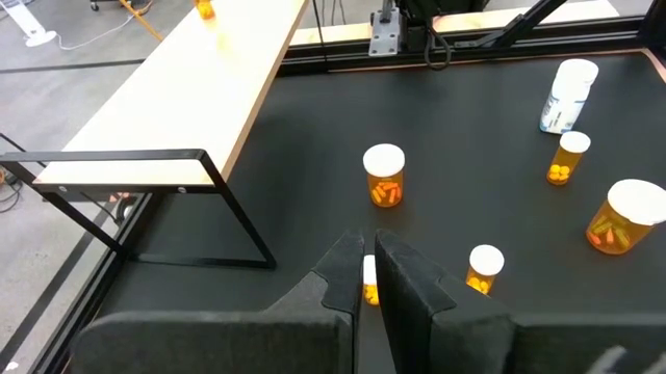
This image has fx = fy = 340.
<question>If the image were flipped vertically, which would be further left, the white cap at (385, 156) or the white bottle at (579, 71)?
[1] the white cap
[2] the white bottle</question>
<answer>[1] the white cap</answer>
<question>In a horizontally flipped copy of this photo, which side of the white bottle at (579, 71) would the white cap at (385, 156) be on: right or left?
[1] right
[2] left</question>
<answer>[1] right</answer>
